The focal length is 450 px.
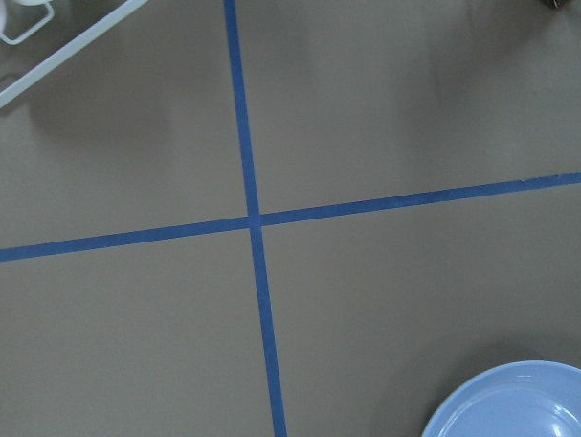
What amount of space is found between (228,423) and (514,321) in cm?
25.1

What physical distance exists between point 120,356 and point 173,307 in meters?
0.057

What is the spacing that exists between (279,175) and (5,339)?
0.842 feet

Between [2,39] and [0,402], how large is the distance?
29.8 centimetres

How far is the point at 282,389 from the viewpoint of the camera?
1.184 ft

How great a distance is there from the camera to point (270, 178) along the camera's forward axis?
1.232ft

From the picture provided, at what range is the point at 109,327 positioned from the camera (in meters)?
0.361

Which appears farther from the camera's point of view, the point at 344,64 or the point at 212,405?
the point at 344,64

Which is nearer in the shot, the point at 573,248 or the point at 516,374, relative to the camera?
the point at 516,374

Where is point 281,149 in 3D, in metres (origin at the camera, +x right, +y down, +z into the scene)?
(-0.007, -0.059, 0.378)

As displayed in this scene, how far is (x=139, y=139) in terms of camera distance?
0.375m

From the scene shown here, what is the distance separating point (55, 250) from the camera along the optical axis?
0.364 meters

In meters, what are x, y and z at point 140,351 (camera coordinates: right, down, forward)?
(-0.121, 0.107, 0.360)

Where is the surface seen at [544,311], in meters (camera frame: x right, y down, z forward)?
(0.215, 0.079, 0.373)

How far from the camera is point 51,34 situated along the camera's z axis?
0.379m

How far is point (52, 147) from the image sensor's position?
14.63 inches

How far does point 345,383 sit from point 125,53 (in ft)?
1.090

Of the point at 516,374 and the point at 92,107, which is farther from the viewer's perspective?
the point at 92,107

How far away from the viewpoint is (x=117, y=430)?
354 millimetres

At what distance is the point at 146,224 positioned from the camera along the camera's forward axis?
0.369 metres

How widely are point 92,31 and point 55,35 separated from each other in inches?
1.28
